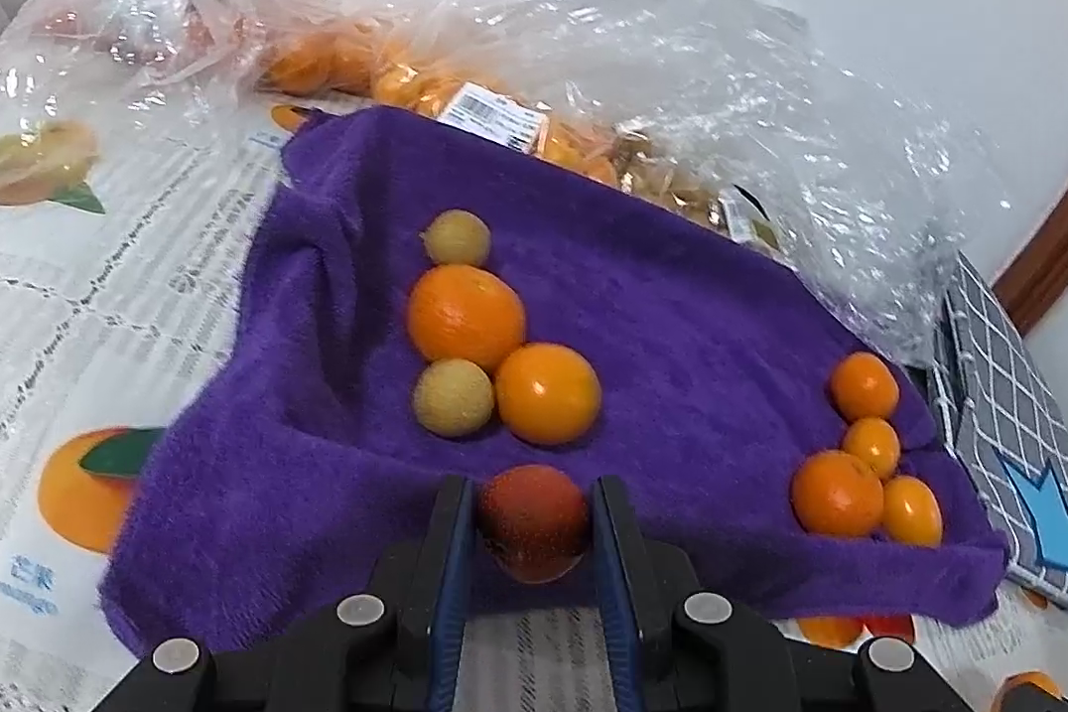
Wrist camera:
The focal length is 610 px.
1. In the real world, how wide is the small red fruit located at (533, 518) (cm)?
2.1 cm
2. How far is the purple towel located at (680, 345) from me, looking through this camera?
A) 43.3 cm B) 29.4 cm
B
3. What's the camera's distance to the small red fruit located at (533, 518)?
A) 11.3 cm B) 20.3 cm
A
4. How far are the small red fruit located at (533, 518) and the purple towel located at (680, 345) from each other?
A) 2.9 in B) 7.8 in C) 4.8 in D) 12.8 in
B
